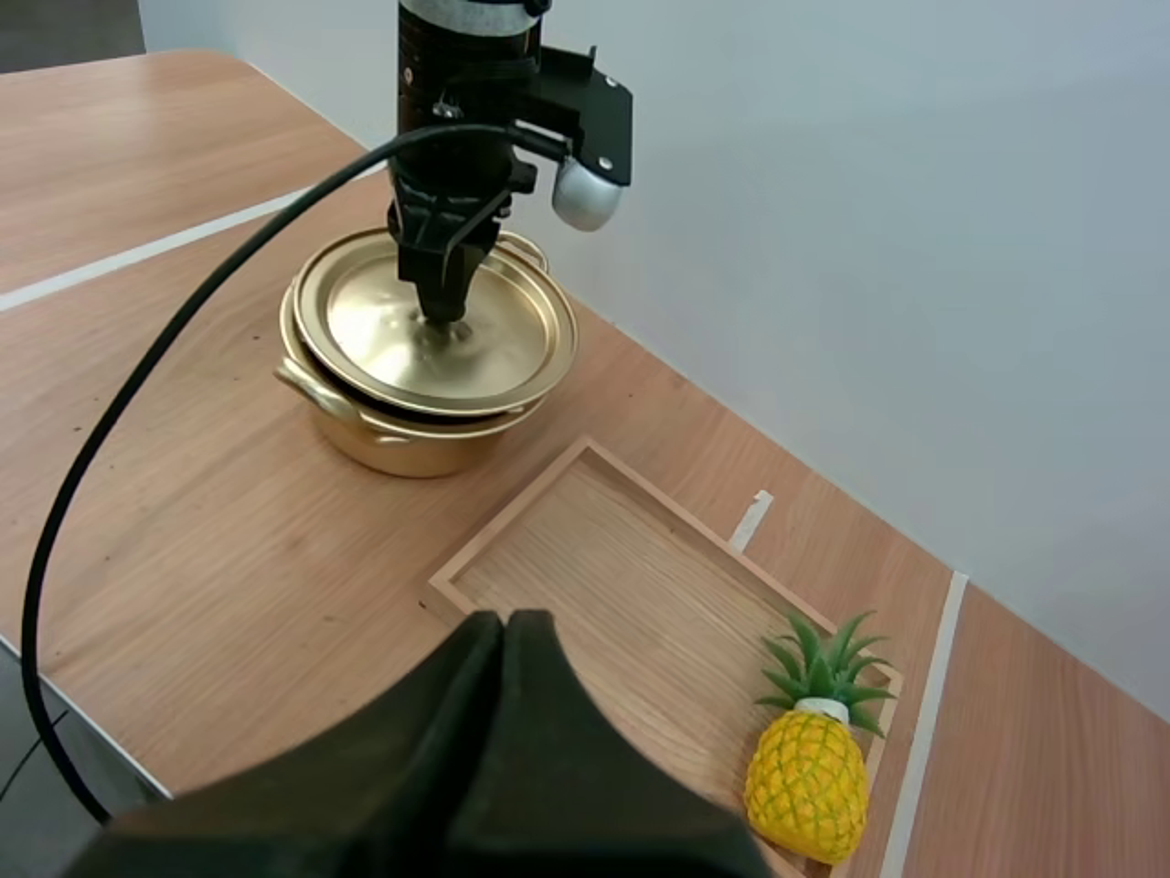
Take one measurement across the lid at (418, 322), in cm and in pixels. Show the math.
Real size ≈ 16.6 cm
Edge pixels: (295, 305), (574, 345)
Size in pixels = √((574 − 295)² + (345 − 305)²) = 282 px
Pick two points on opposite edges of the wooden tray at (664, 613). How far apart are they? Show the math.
Real size ≈ 19.0 cm
Edge pixels: (497, 515), (759, 696)
Size in pixels = √((759 − 497)² + (696 − 515)²) = 318 px
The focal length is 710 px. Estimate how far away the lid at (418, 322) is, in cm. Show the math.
Distance = focal length × real size ÷ size in pixels = 710 × 16.6 ÷ 282 = 41.8 cm
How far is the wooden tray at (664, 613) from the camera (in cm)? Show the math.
Distance = focal length × real size ÷ size in pixels = 710 × 19.0 ÷ 318 = 42.4 cm
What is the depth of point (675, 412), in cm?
57.0
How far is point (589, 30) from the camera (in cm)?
48.8
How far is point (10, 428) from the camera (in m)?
0.376
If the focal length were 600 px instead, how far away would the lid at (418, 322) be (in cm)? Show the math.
Distance = focal length × real size ÷ size in pixels = 600 × 16.6 ÷ 282 = 35.3 cm
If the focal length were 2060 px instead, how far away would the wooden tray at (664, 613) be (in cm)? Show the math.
Distance = focal length × real size ÷ size in pixels = 2060 × 19.0 ÷ 318 = 123.1 cm
